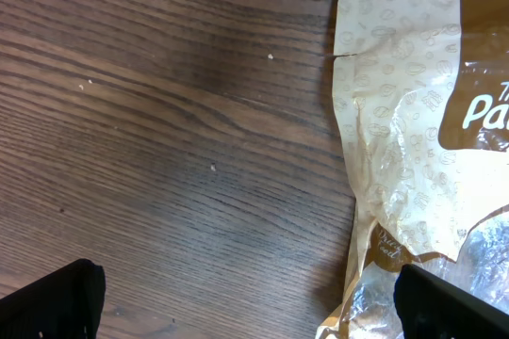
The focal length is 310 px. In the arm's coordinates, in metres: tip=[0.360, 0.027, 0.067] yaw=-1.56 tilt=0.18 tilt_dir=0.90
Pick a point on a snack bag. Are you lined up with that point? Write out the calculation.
Snack bag: at (440, 67)
Going straight down, the gripper lands at: (263, 187)
Offset right in the picture ≈ 0.065 m
Offset up in the picture ≈ 0.063 m
Picture right, in the arm's axes = (cos(yaw), sin(yaw)) = (cos(-1.56), sin(-1.56)) = (0.011, -1.000)
Picture up, in the arm's axes = (-sin(yaw), cos(yaw)) = (1.000, 0.011)
Move = offset right · picture right + offset up · picture up = 0.065 · (0.011, -1.000) + 0.063 · (1.000, 0.011) = (0.064, -0.064) m
Goal = tip + move = (0.360, 0.027) + (0.064, -0.064) = (0.424, -0.037) m
Distance to move = √(0.064² + (-0.064)²) = 0.091 m
Lined up (within 0.02 m)? 0.091 ≥ 0.02, so no
